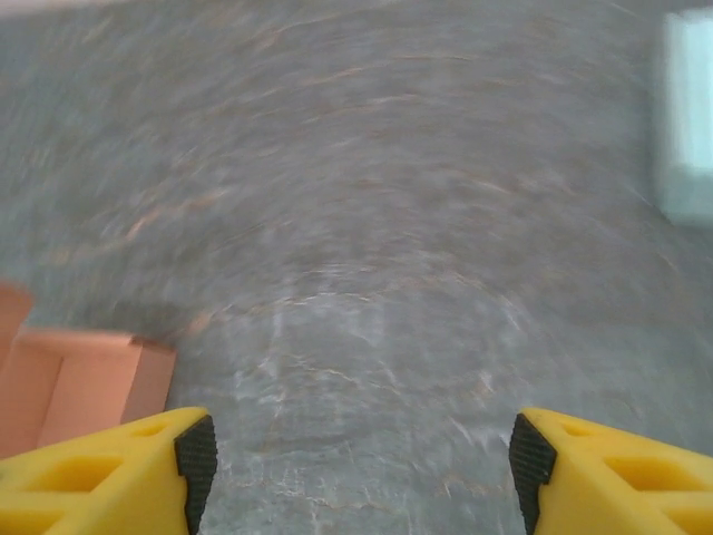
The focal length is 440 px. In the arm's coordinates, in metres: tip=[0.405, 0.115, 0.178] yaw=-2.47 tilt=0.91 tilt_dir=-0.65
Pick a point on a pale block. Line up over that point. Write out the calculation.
Pale block: pixel (685, 112)
Where the gripper would land: (454, 444)
Error right in the picture ≈ 0.137 m
Error up in the picture ≈ 0.154 m
Picture right, in the arm's axes = (cos(yaw), sin(yaw)) = (cos(-2.47), sin(-2.47)) = (-0.783, -0.622)
Picture up, in the arm's axes = (-sin(yaw), cos(yaw)) = (0.622, -0.783)
Move = error right × picture right + error up × picture up = 0.137 × (-0.783, -0.622) + 0.154 × (0.622, -0.783) = (-0.011, -0.206) m
Goal = tip + move = (0.405, 0.115) + (-0.011, -0.206) = (0.394, -0.091) m
Length of the move = √((-0.011)² + (-0.206)²) = 0.206 m
Already lined up (within 0.02 m)? 0.206 ≥ 0.02, so no
